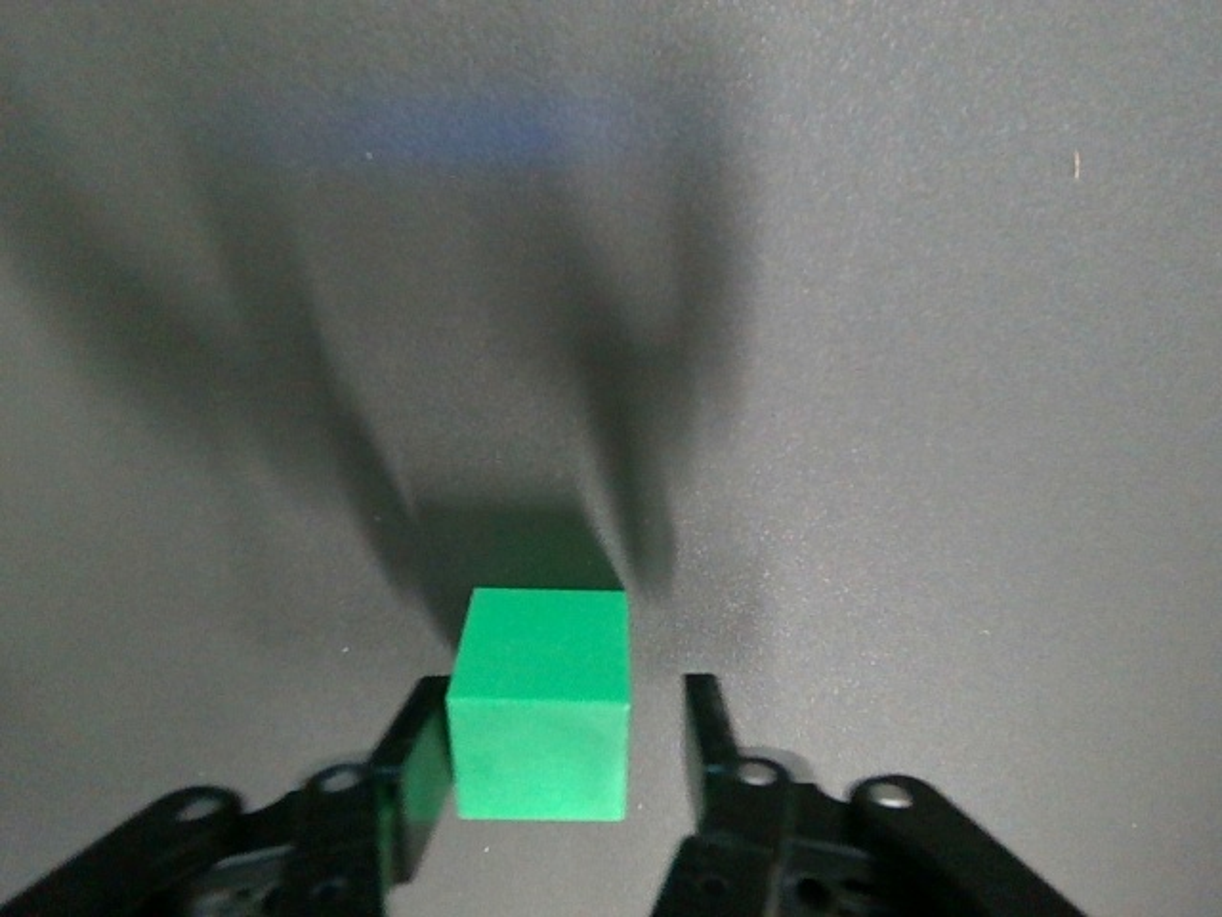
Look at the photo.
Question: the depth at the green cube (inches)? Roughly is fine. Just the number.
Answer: 5

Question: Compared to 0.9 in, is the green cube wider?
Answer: yes

